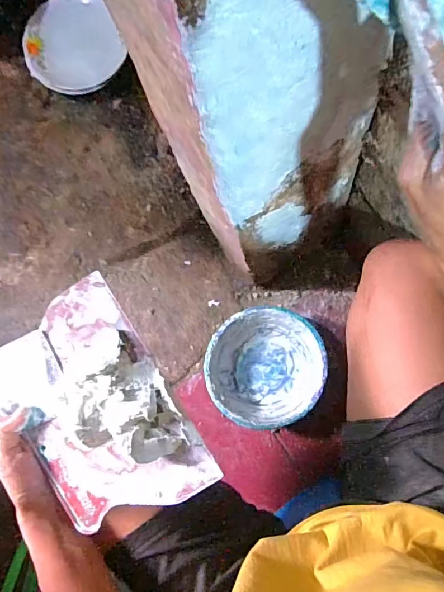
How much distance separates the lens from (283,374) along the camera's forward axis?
776mm

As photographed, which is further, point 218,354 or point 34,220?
point 34,220

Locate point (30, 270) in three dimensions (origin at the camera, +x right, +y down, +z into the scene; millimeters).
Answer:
(-377, -39, 947)

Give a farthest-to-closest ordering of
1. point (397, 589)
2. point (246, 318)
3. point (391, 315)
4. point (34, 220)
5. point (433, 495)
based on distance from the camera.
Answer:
point (34, 220)
point (246, 318)
point (391, 315)
point (433, 495)
point (397, 589)

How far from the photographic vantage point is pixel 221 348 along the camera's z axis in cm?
75.8

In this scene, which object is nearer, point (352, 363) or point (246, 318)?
point (352, 363)

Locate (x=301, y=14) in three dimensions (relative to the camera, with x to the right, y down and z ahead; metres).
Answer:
(0.051, -0.166, 0.295)

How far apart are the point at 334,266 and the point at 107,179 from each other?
1.725 ft

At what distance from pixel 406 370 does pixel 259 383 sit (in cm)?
33.9

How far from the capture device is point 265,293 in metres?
0.827

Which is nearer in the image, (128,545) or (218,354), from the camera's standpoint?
(128,545)

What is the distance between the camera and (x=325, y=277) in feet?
2.613

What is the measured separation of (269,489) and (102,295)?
51.4 centimetres

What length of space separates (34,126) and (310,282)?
69.8 cm

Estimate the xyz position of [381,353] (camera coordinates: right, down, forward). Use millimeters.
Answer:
(191, 70, 502)

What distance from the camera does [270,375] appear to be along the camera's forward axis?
2.565 ft

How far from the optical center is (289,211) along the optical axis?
1.941ft

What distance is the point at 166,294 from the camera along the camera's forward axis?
871 mm

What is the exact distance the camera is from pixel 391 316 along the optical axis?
499mm

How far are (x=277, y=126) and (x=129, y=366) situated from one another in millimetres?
241

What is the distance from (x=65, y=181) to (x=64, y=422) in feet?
2.432

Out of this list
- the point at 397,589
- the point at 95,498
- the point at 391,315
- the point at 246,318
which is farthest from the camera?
the point at 246,318

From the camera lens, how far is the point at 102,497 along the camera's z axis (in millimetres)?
391
